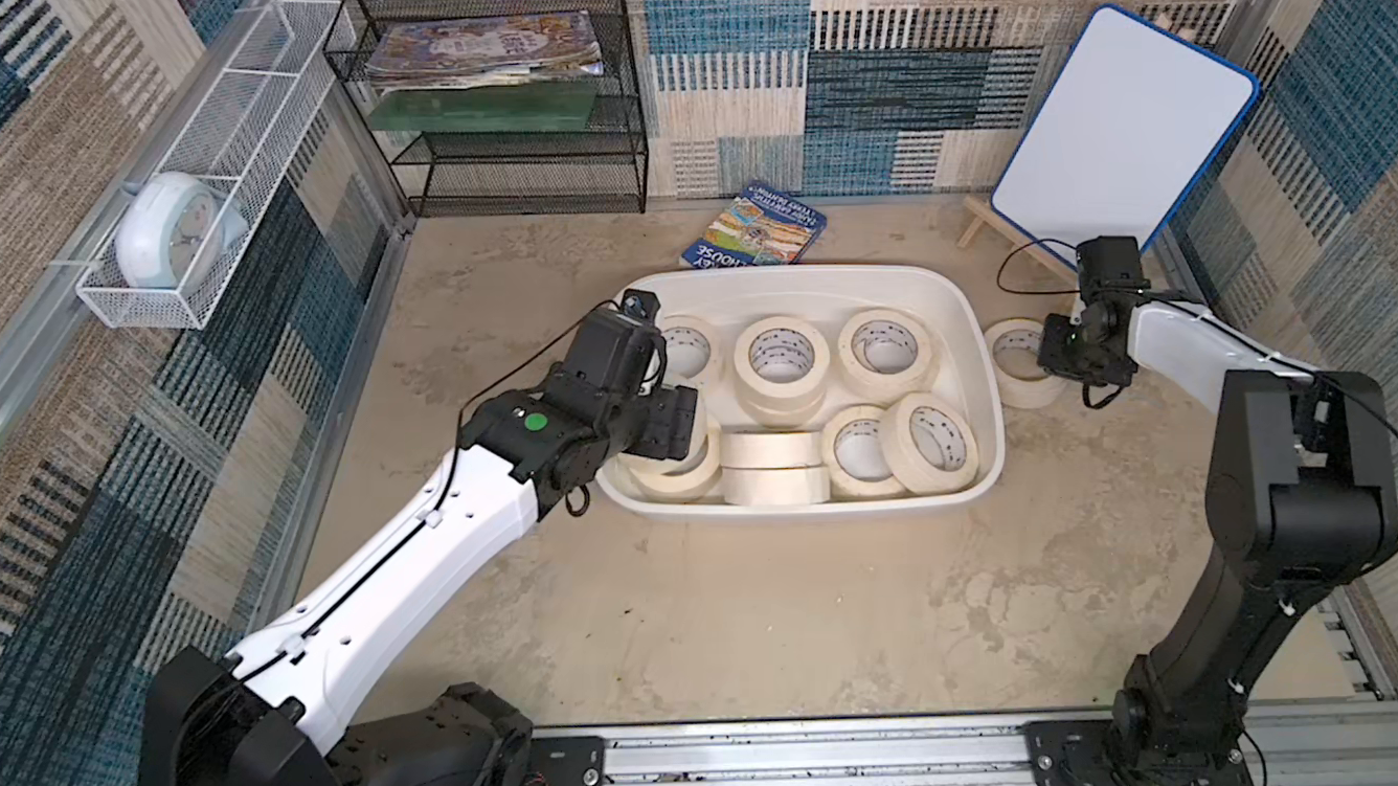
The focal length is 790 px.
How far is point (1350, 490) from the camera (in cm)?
51.5
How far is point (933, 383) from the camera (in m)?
1.006
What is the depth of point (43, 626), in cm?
63.8
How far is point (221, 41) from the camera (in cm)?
86.1
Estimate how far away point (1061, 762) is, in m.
0.749
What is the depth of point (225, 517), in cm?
85.5
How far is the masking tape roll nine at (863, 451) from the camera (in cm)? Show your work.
Physical size ≈ 11.3 cm
Opposite edges: (863, 405), (863, 497)
Size in the image = 497 - 405 = 92 px
Depth = focal length · physical size / size in the image = 790 · 11.3 / 92 = 97.0 cm
